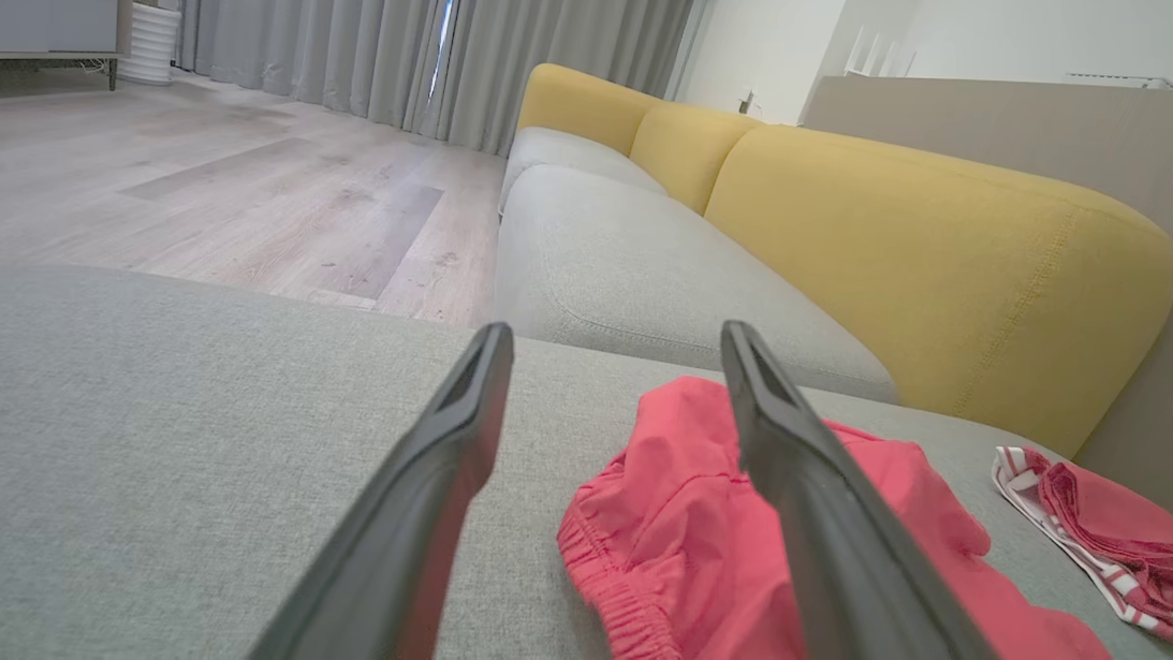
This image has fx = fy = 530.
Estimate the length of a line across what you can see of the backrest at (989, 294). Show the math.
Real size: about 109.7 cm
Edges: (708, 206), (1151, 345)
Size in pixels = sqrt((1151 - 708)^2 + (345 - 206)^2) = 464 px
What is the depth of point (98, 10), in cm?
194.4
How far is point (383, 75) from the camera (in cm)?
326.5
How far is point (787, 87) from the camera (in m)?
2.021
